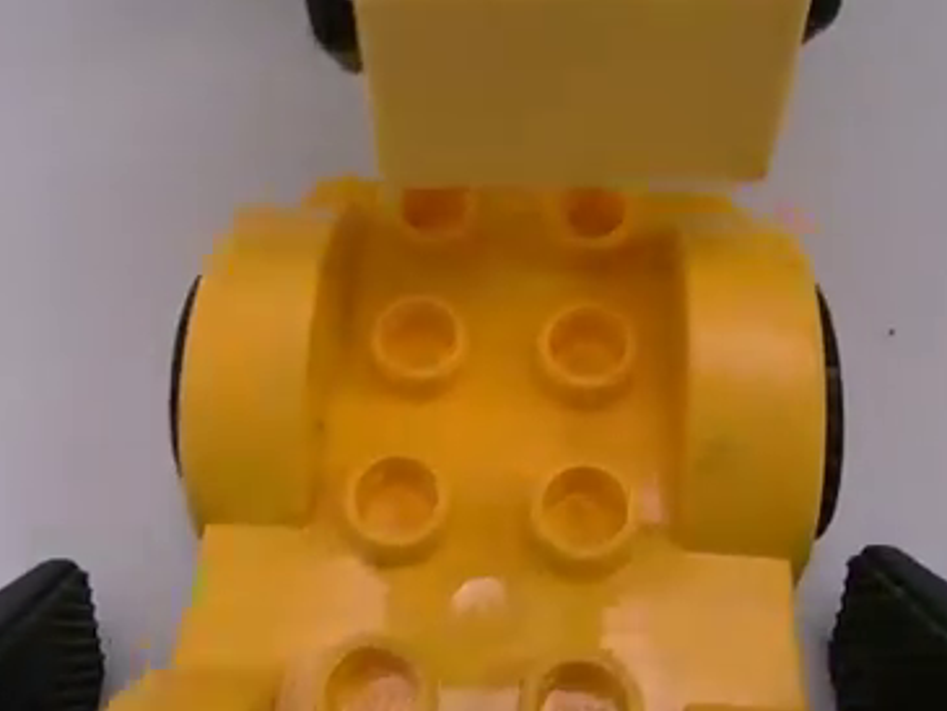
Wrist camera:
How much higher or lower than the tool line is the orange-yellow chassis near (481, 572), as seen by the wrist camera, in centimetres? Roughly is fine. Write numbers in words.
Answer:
one centimetre up
